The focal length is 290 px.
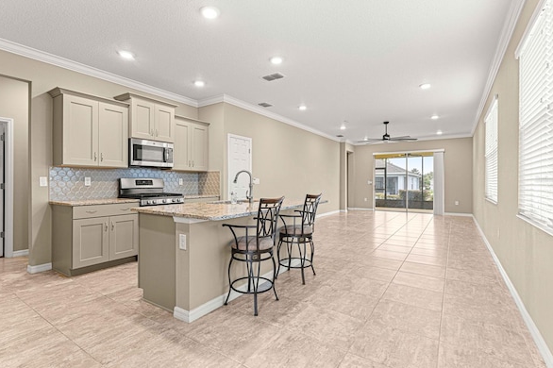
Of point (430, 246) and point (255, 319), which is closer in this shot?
point (255, 319)

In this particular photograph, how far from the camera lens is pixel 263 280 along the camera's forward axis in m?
3.23

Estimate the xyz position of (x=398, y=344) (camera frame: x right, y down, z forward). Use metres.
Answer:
(0.86, 1.13, 2.07)

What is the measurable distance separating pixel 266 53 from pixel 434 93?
3502 mm

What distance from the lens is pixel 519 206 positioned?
9.07 feet

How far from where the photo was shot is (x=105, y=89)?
4.25 meters

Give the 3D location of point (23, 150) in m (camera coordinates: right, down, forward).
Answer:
(-4.18, -0.55, 4.59)

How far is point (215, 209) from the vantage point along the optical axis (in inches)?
109

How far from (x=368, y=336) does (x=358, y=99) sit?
4593mm

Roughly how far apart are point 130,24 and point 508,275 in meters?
4.88

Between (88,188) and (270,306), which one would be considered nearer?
(270,306)

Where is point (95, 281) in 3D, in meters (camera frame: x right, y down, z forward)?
(-2.09, 1.13, 3.28)

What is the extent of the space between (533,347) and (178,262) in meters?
2.67

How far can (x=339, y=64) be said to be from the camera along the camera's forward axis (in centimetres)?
401

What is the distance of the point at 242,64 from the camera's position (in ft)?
13.1

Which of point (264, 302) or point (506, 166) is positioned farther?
point (506, 166)

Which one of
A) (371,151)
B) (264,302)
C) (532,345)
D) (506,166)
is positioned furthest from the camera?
(371,151)

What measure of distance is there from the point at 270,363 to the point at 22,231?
192 inches

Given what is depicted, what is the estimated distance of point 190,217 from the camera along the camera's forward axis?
2293 mm

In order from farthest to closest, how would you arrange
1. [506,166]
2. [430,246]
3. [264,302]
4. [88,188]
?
[430,246], [88,188], [506,166], [264,302]

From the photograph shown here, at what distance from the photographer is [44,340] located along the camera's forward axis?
2069mm

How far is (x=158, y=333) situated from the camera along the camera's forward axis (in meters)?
2.18

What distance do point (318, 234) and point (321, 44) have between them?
398 centimetres
